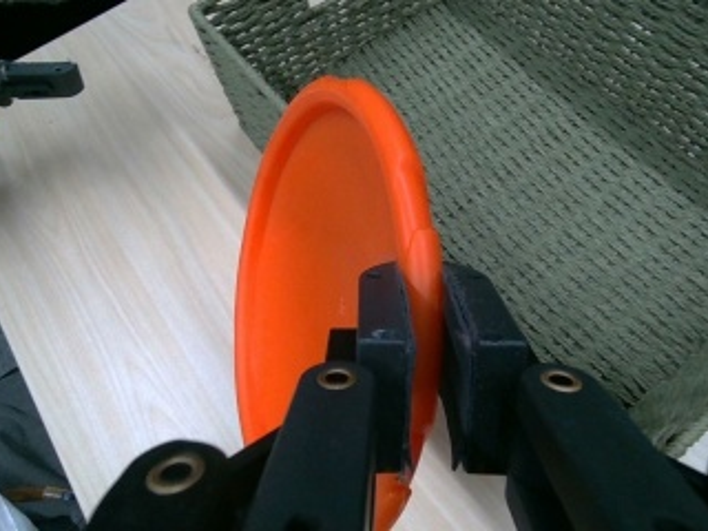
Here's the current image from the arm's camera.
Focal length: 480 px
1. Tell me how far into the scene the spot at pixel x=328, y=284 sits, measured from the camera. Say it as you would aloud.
eight inches
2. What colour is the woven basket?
The woven basket is a greyish green.
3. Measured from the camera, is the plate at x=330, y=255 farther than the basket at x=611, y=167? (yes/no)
no
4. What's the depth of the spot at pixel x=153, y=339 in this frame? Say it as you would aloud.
fourteen inches
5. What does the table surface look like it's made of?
Pale wood
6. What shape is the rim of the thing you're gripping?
Round
